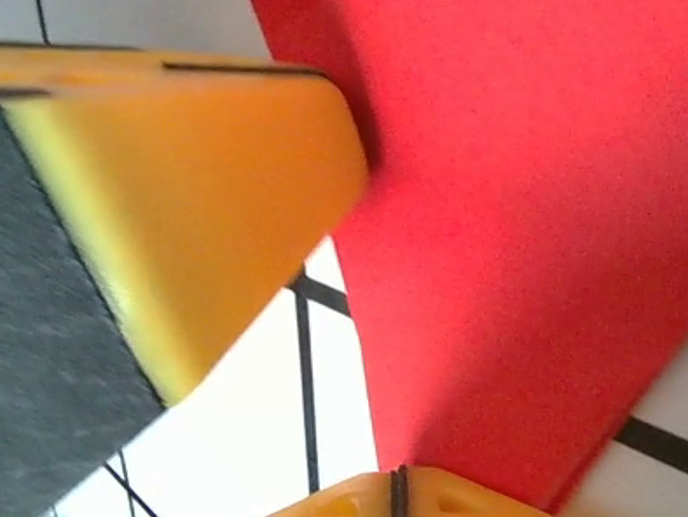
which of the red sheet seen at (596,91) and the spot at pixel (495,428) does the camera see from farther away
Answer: spot at pixel (495,428)
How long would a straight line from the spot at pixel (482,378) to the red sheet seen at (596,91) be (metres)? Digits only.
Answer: 0.038
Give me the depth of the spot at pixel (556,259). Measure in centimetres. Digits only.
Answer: 7.3
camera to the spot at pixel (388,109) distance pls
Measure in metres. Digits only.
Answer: 0.087
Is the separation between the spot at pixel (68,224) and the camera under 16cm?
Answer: yes
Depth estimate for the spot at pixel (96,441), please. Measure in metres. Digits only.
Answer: 0.077
